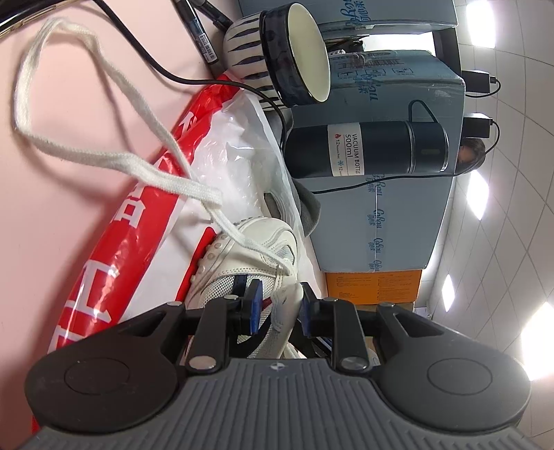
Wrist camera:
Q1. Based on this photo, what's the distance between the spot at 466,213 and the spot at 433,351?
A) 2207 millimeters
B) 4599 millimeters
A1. B)

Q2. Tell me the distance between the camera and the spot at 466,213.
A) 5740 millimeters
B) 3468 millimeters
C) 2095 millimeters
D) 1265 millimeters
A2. B)

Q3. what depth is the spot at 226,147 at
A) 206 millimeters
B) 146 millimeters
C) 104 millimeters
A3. A)

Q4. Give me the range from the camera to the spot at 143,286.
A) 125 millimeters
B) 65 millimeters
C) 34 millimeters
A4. A)

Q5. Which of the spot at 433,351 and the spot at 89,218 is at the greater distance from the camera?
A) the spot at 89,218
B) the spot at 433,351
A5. A)

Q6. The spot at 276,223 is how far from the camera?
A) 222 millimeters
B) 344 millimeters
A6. A)

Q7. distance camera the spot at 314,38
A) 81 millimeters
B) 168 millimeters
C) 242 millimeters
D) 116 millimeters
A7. C)

